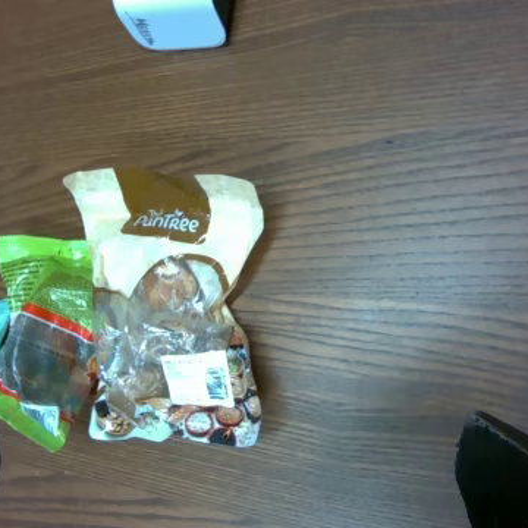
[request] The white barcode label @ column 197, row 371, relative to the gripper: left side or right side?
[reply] Left.
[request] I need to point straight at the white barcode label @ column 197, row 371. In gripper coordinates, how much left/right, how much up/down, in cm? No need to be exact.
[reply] Left 2 centimeters and down 14 centimeters.
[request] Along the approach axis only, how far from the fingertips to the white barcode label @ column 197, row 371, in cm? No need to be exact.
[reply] 20 centimeters.
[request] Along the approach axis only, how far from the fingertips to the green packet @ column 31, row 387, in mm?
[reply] 222 millimeters.
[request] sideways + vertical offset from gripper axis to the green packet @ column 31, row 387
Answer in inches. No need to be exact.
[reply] Left 6 inches and down 7 inches.
